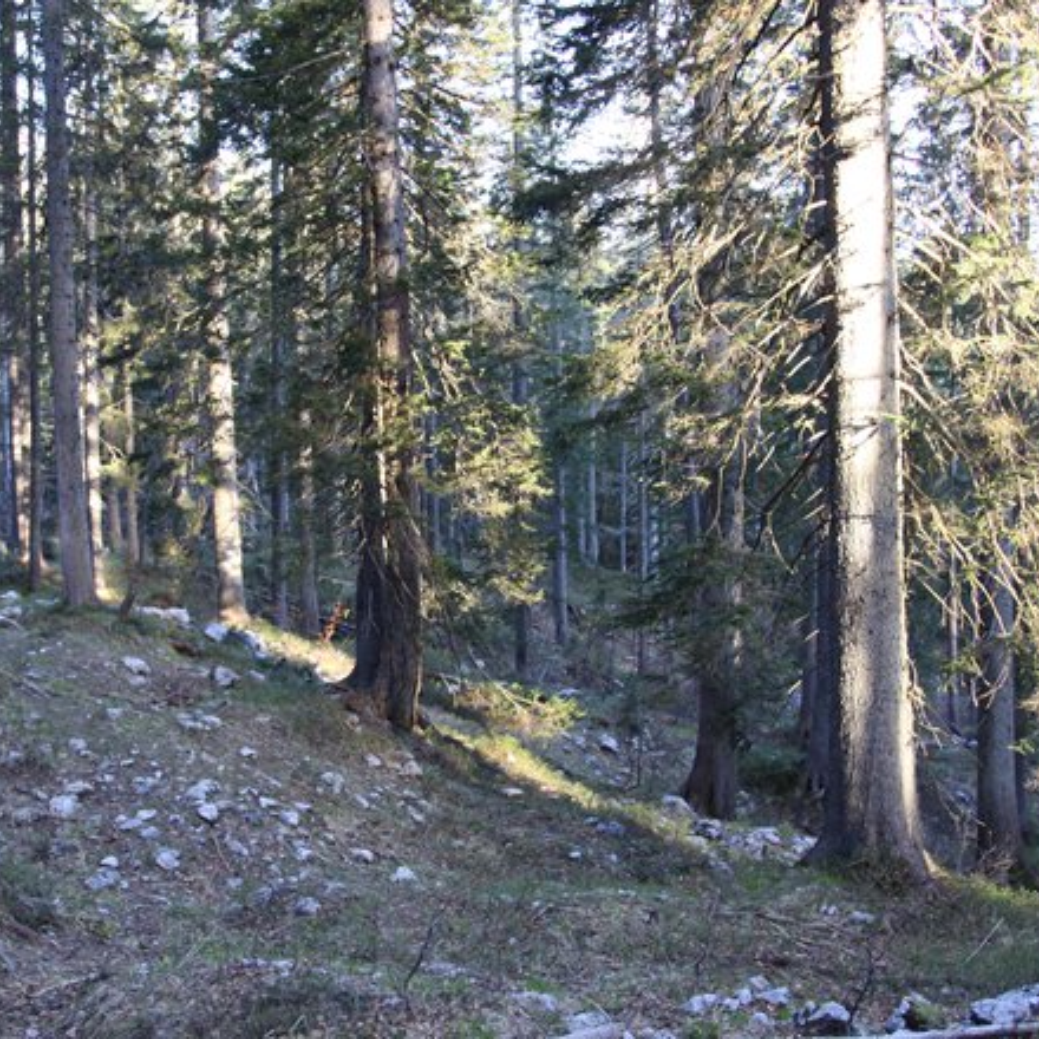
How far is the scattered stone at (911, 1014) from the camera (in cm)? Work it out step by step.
Edge pixels: (886, 1021), (944, 1021)
Real size ~ 28.8 cm
Size in pixels = 944 - 886 = 58 px
Focal length ~ 950 px
Distance from the camera = focal length * real size / size in pixels = 950 * 28.8 / 58 = 471.7 cm
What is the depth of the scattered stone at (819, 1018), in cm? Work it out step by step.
Edge pixels: (794, 1018), (852, 1018)
Real size ~ 28.8 cm
Size in pixels = 852 - 794 = 58 px
Distance from the camera = focal length * real size / size in pixels = 950 * 28.8 / 58 = 471.7 cm
